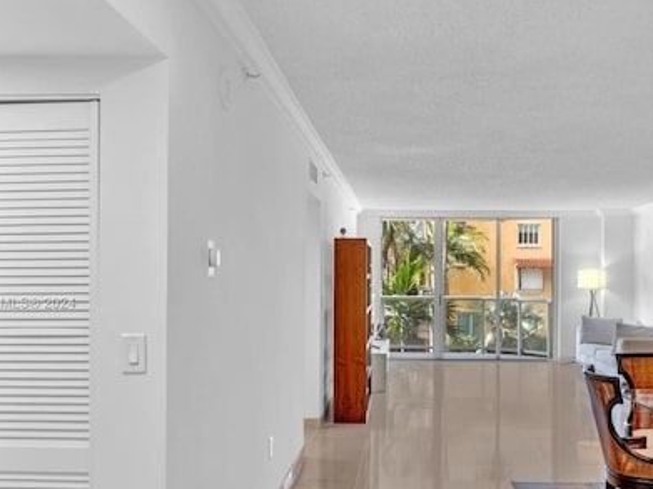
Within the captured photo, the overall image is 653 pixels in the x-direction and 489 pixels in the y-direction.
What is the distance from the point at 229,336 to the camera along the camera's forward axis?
3321mm

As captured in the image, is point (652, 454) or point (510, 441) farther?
point (510, 441)

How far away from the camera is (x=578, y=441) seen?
6.21 meters

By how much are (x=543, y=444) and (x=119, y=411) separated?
15.0 ft

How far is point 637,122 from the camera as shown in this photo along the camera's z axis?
516cm

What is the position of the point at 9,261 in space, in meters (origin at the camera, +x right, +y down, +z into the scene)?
(-1.06, 0.06, 2.62)

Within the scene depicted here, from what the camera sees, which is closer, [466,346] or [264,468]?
[264,468]

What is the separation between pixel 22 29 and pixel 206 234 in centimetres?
97

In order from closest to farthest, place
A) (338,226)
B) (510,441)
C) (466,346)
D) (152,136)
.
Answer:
(152,136) < (510,441) < (338,226) < (466,346)

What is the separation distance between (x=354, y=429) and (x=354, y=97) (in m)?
3.32

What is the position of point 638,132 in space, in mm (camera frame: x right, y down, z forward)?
(2340, -841, 5512)

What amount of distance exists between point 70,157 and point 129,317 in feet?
1.87

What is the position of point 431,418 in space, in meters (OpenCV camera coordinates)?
(1.04, 1.72, 7.27)

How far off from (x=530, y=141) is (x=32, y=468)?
4519mm

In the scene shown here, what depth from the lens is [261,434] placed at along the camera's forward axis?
4012 millimetres

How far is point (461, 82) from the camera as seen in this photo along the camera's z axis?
164 inches

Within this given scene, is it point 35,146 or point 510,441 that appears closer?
point 35,146

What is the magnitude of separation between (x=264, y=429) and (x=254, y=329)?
63 centimetres

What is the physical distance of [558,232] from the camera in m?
11.6

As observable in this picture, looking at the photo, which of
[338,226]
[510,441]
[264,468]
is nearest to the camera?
[264,468]

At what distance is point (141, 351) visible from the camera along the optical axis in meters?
2.44

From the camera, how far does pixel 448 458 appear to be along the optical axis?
565 cm

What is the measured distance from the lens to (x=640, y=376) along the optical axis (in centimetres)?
456
